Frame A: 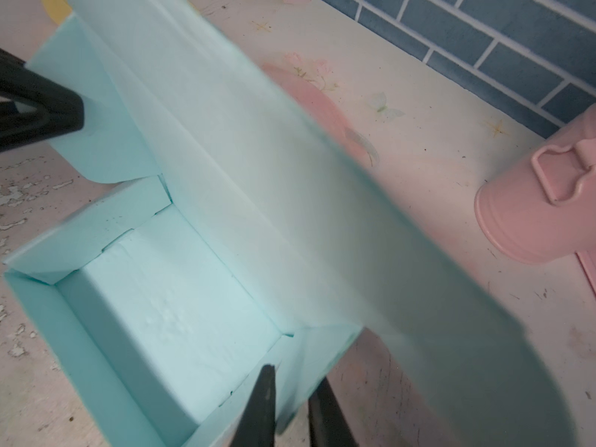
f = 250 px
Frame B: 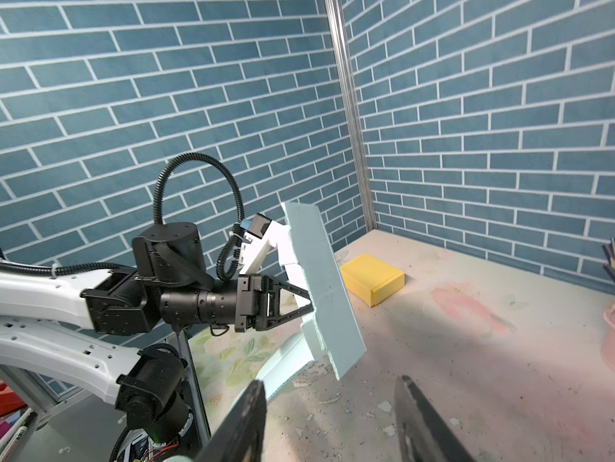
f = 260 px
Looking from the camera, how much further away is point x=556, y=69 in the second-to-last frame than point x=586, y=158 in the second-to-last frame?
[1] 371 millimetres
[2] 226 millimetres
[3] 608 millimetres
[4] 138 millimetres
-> [4]
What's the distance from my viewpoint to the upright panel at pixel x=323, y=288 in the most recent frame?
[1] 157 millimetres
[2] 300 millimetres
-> [1]
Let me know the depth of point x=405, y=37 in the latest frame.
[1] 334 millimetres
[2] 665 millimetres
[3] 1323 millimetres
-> [2]
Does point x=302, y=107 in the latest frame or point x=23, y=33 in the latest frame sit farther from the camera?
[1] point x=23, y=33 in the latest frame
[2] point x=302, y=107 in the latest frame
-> [2]
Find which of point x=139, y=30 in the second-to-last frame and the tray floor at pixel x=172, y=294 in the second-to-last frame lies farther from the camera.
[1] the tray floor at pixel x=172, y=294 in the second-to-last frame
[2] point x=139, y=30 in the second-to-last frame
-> [1]
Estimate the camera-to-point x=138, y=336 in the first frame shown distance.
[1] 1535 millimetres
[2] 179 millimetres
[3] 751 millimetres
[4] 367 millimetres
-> [2]
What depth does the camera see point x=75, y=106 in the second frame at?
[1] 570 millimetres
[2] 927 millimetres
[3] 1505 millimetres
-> [1]
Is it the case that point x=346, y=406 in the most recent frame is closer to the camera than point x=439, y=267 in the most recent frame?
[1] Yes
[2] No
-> [1]
